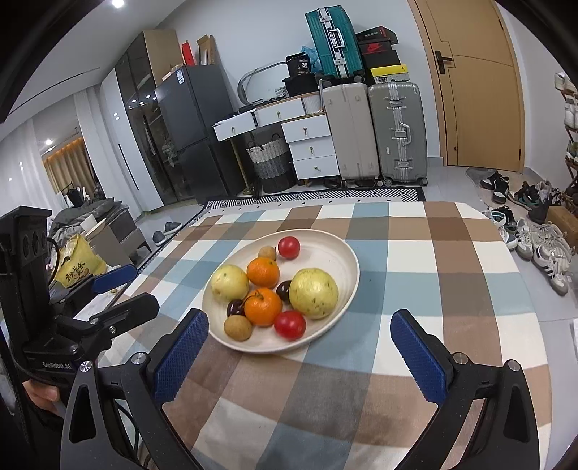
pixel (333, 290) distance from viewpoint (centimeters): 23.1
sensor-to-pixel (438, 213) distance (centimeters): 35.5
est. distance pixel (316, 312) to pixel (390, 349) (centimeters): 8.9
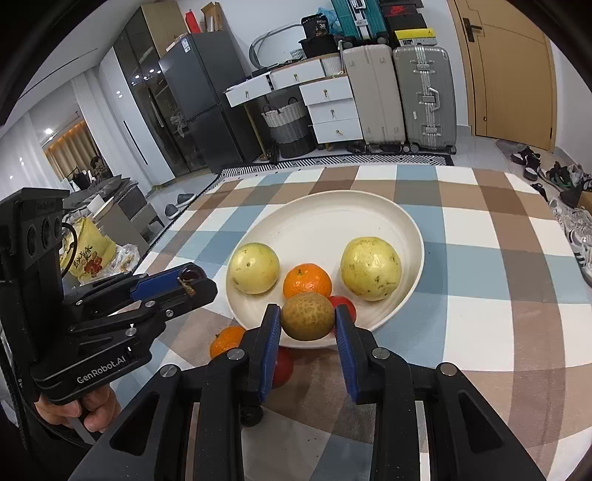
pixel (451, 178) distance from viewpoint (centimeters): 30.6
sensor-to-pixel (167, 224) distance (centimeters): 183.6
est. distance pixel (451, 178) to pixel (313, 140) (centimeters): 187.2
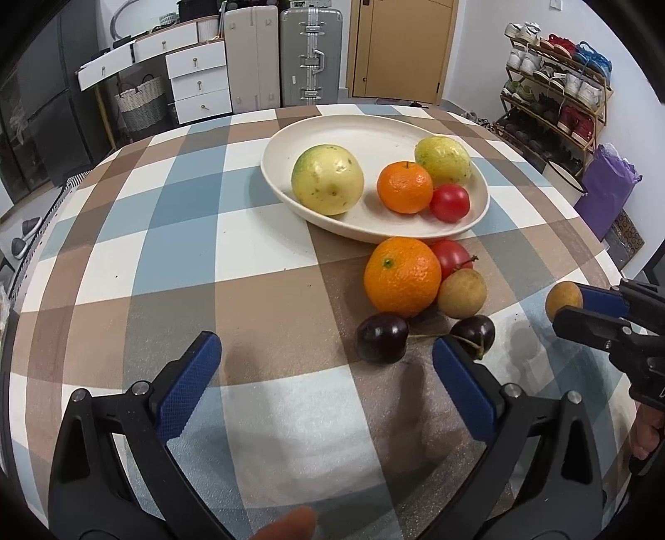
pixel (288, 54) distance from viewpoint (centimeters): 122.2
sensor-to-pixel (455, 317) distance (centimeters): 14.1
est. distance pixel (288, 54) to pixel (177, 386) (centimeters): 178.3
